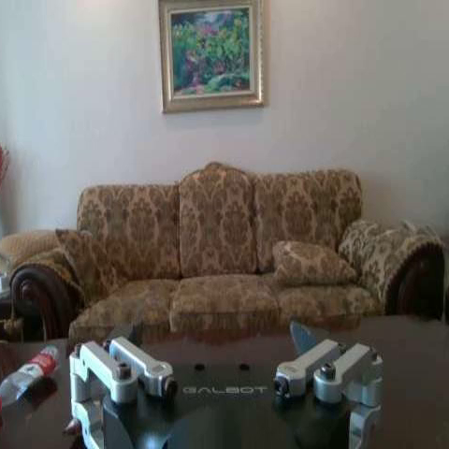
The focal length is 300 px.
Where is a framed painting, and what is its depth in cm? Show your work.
Position in the image: (212, 55)
Edge pixels: (161, 56), (263, 52)
Size in the image = sqrt((263 - 161)^2 + (56 - 52)^2) = 102 px
Real size: about 78.3 cm
Depth = focal length * real size / size in the image = 300 * 78.3 / 102 = 230.3 cm
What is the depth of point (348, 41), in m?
2.307
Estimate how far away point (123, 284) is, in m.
1.963
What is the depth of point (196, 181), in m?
2.182
